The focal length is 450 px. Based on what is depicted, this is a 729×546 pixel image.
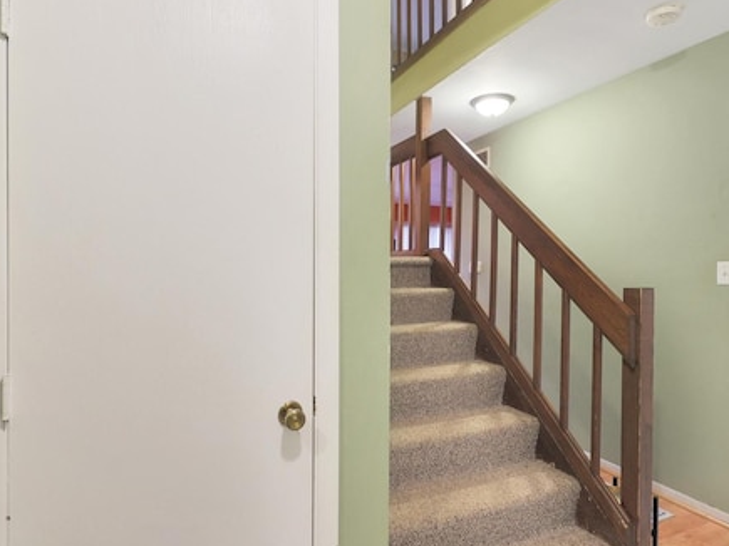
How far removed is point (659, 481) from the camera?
2.66m

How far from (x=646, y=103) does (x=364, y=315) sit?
8.17ft

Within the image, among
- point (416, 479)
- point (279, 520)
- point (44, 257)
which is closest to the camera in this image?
point (44, 257)

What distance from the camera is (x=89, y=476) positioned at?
3.17ft

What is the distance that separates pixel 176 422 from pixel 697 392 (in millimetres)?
2641

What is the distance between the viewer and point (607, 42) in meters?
2.41

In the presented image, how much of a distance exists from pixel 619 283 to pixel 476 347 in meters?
1.09

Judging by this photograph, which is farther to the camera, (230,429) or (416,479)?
(416,479)

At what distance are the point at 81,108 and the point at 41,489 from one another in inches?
31.3

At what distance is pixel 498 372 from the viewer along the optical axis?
236 centimetres

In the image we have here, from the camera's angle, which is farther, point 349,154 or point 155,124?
point 349,154

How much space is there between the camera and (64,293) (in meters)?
0.94

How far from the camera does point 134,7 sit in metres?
0.97

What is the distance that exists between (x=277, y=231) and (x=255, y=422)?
46 centimetres

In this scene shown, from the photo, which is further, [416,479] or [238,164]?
[416,479]

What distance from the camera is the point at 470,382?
2309 millimetres

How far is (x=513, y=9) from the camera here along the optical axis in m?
2.22

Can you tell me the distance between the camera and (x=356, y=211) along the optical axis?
118 centimetres

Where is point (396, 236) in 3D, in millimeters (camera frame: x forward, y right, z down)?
(3946, 277, -315)

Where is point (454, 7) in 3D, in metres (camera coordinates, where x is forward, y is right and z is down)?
(2.87, 0.58, -1.69)

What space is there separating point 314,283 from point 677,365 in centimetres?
240

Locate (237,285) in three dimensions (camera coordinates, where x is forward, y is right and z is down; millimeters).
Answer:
(1054, -296, 29)

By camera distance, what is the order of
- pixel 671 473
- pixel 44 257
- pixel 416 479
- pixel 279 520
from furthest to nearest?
pixel 671 473
pixel 416 479
pixel 279 520
pixel 44 257
